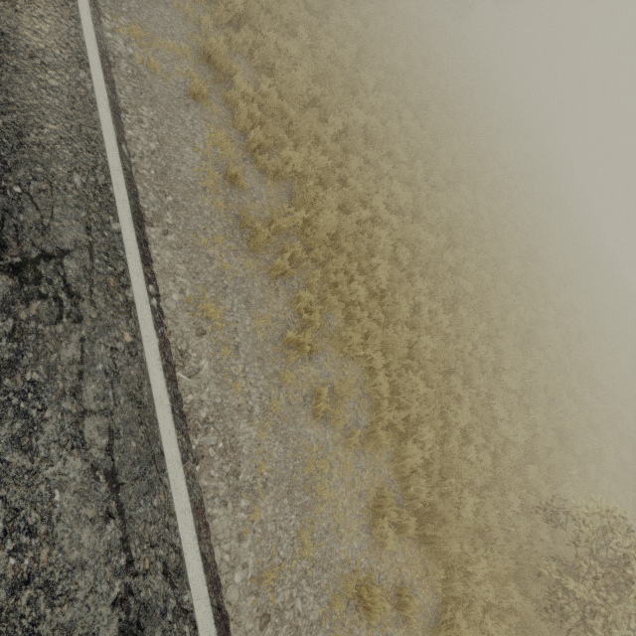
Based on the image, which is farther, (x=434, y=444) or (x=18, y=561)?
(x=434, y=444)

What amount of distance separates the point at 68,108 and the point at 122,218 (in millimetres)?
1824

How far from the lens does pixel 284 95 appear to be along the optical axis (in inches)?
328

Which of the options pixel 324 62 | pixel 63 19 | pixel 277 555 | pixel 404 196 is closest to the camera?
pixel 277 555

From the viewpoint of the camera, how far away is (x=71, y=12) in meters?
5.27

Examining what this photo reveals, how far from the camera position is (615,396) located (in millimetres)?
15016

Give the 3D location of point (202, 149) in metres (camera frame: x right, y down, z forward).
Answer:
(-2.21, -3.21, 6.07)

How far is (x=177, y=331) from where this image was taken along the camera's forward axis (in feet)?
14.6

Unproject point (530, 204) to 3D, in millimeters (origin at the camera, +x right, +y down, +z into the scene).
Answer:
(13844, -7425, 20750)

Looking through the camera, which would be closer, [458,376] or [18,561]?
[18,561]

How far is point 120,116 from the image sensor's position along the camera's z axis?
205 inches

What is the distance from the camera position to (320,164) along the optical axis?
305 inches

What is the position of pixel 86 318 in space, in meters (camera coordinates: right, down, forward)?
(-2.72, 0.01, 3.74)

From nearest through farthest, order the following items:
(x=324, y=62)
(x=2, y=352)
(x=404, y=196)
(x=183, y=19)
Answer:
(x=2, y=352), (x=183, y=19), (x=404, y=196), (x=324, y=62)

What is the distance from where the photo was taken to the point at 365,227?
8.41 metres

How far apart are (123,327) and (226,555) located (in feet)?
9.94

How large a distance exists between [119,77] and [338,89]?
6115mm

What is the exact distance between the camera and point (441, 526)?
18.5 feet

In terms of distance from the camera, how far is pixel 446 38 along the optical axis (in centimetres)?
2422

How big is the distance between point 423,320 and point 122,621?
290 inches

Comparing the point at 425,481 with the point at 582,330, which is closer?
the point at 425,481
